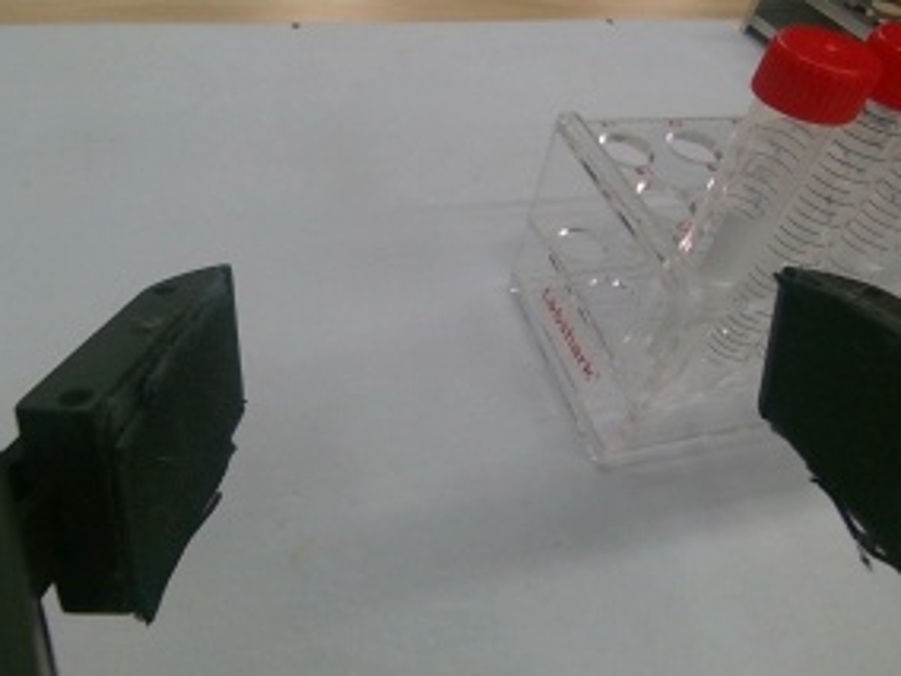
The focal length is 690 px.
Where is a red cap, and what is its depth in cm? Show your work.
Pixel: (816, 74)
Edge pixels: (769, 51), (863, 98)
Size in pixels = sqrt((863 - 769)^2 + (98 - 51)^2) = 105 px
True size: about 1.9 cm
Distance = focal length * true size / size in pixels = 690 * 1.9 / 105 = 12.5 cm
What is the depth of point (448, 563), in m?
0.182
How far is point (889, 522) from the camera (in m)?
0.078
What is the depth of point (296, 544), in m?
0.180
